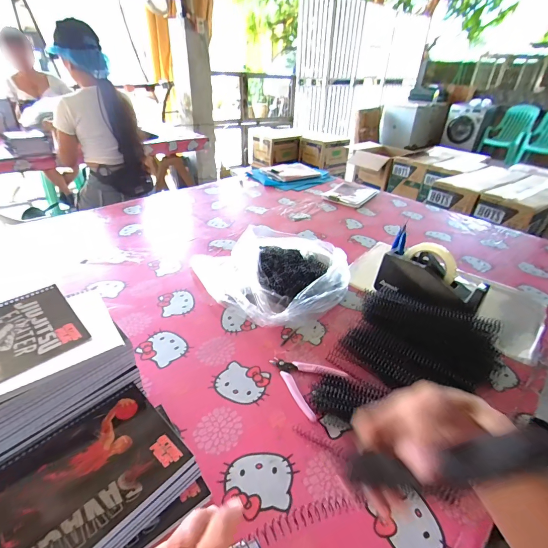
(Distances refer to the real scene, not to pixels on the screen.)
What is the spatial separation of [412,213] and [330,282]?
0.648 m

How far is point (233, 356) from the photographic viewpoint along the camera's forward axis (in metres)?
0.542

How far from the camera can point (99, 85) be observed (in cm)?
135.9

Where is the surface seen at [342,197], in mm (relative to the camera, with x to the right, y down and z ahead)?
(263, -295, 1204)

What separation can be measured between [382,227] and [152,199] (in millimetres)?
821

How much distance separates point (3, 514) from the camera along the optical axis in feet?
1.028

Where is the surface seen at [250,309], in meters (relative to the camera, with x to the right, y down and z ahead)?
(-0.046, 0.069, 0.604)

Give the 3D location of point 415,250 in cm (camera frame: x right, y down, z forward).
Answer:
(30.0, -5.1, 65.9)

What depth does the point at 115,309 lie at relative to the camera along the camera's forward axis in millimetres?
632

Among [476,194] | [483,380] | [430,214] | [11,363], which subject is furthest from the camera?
[476,194]

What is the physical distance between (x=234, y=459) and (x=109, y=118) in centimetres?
151.9

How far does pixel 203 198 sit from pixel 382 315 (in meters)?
0.859

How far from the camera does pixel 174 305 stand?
2.122 ft

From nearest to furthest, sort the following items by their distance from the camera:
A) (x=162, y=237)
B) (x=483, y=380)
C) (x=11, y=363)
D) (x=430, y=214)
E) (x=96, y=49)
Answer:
(x=11, y=363)
(x=483, y=380)
(x=162, y=237)
(x=430, y=214)
(x=96, y=49)

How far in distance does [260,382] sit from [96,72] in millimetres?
1526

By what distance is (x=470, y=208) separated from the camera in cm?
172.2

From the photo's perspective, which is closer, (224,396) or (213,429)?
(213,429)

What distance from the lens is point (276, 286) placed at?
2.147 ft

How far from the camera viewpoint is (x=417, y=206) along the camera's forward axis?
117.3 cm

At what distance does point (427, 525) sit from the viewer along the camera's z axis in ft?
1.169

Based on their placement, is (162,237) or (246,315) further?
(162,237)

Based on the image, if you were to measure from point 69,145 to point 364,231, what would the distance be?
1385 mm

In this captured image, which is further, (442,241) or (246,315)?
(442,241)
